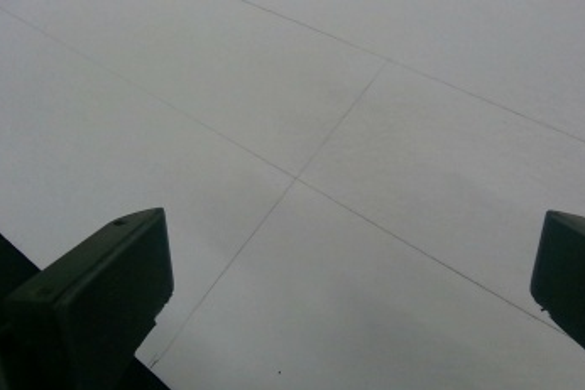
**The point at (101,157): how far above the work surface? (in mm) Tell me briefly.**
The point at (101,157) is 0 mm above the work surface.

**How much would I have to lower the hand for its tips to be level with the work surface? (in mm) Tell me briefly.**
The tool tip's height over the work surface is 61 mm.

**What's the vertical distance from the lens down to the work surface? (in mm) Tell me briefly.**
The lens's height over the work surface is 167 mm.

